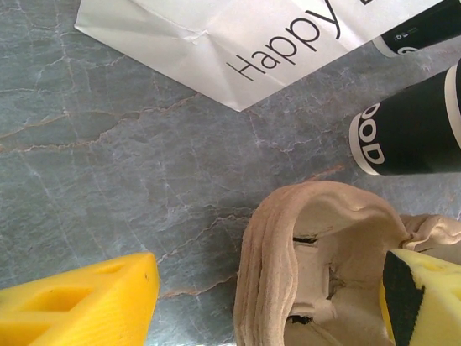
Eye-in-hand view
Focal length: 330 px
<question>If this photo were flipped top-to-bottom, which side of the carrier would the coffee be on: left or right?</question>
<answer>Right.</answer>
<question>Slicing the image top to bottom at a point between the coffee and the carrier, would the coffee be in the right or left half?</question>
<answer>Right.</answer>
